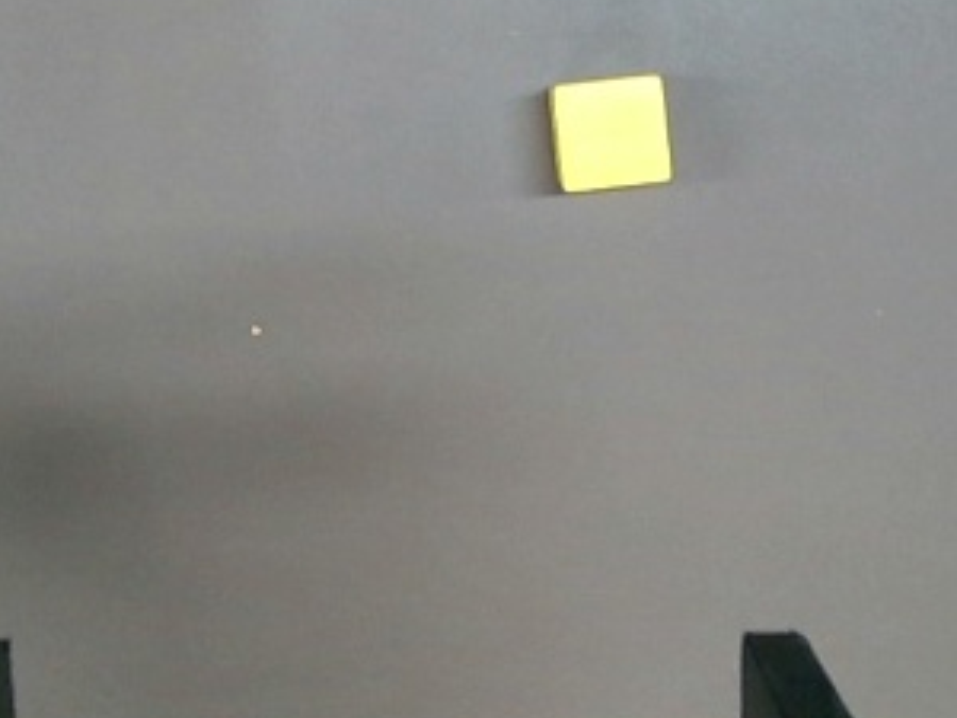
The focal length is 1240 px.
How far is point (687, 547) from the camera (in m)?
0.627
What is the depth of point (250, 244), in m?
0.617
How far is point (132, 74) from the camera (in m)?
0.611
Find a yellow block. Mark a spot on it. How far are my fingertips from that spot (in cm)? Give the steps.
Where the fingertips would meet: pixel (379, 658), depth ~ 16.4 cm
Yellow block: pixel (614, 142), depth ~ 57.3 cm
Ahead = object depth - fingertip depth = 57.3 - 16.4 = 40.9 cm
Right of the fingertips ~ 8.2 cm
Down from the fingertips ~ -9.1 cm
Total distance = sqrt(ahead**2 + right**2 + down**2) = sqrt(40.9**2 + 8.2**2 + (-9.1)**2) = 42.7 cm
